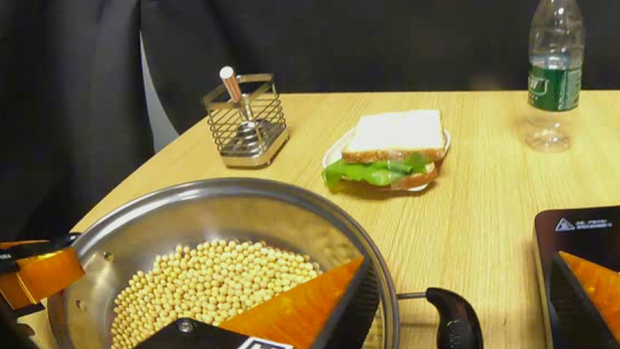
the steel pot at pixel (x=231, y=223) distance from lens (mm)	319
range to the wooden table at pixel (x=478, y=190) (mm)	340
the point at (x=614, y=311) compared to the point at (x=507, y=236), nearer	point at (x=614, y=311)
the point at (x=174, y=198) camera range (mm)	317
